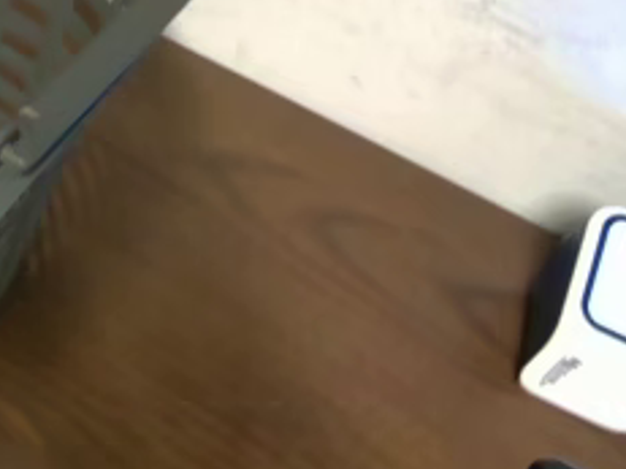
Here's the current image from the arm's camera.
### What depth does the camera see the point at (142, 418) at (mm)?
Its depth is about 523 mm.

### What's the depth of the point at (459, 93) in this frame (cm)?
The point at (459, 93) sits about 68.1 cm away.

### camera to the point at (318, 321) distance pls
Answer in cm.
Maybe 61.3 cm.

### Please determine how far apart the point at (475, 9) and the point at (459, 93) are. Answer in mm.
It comes to 72 mm.

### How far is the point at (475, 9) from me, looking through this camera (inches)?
Around 24.8 in.

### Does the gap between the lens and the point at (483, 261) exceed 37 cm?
Yes.

